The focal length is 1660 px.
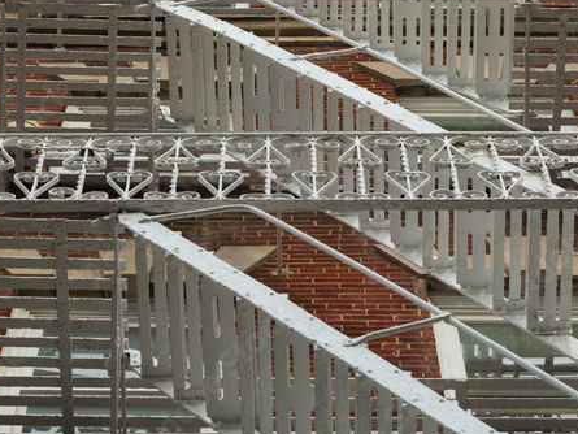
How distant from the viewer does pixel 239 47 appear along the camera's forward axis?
13890 millimetres

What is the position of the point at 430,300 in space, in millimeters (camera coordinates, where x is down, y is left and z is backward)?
(750, -1267, -14830)

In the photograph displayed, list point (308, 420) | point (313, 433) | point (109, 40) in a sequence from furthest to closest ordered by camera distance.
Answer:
point (109, 40)
point (313, 433)
point (308, 420)

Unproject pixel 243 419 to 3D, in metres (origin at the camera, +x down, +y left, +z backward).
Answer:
(1.31, 0.29, -10.74)

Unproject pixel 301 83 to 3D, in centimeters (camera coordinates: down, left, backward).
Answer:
(-110, -11, -1371)

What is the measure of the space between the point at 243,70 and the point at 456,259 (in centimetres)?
320

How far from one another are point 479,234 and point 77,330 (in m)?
3.04

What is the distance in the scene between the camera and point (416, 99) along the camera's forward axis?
18236 millimetres

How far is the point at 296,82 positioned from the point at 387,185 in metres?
1.40

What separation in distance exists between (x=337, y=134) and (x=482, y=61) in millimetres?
3369

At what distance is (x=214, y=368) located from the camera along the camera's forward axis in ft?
35.7

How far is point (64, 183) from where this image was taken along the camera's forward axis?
15.6 meters

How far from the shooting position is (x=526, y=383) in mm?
13195

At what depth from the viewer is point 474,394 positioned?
13131 millimetres

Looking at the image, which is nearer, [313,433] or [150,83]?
[313,433]

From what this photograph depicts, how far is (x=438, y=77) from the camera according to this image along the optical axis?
14.9 metres

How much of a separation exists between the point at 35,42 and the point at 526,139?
4.69m

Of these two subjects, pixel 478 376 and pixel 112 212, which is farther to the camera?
pixel 478 376

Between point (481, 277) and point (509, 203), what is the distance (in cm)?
82

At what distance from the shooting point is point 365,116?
13.5 m

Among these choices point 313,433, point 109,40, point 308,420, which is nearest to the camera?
point 308,420

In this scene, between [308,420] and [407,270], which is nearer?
[308,420]

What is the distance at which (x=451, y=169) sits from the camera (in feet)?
39.0
